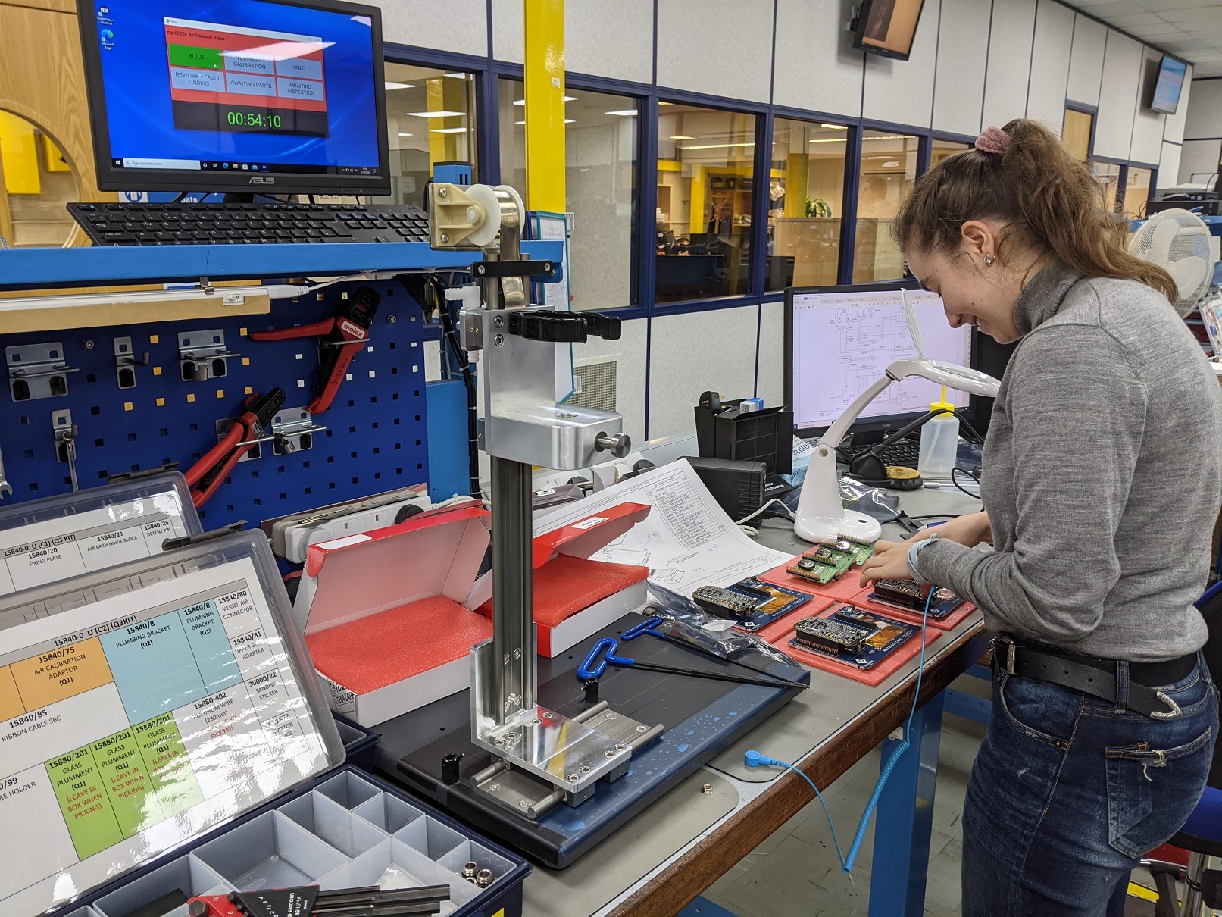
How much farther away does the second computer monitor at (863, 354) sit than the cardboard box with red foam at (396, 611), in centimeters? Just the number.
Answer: 94
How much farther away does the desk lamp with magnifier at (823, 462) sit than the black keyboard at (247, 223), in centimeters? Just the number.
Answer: 66
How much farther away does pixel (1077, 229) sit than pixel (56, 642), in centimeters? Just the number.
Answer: 26
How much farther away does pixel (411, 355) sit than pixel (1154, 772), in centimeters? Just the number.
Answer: 25
